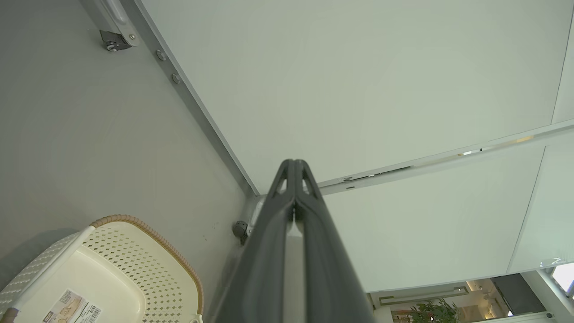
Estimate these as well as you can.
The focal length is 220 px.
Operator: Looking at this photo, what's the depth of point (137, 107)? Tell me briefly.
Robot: Maybe 24.0 inches.
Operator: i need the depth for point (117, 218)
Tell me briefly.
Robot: I'd say 13.5 inches.
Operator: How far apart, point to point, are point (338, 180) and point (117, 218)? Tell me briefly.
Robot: Estimated: 29.9 inches.
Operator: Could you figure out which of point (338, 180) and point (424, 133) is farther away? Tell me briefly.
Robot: It would be point (338, 180).
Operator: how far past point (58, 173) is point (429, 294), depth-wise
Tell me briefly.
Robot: 150.3 inches.
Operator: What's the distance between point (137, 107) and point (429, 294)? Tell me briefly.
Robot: About 221.9 inches.
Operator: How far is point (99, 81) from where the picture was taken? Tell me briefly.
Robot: Estimated at 20.6 inches.
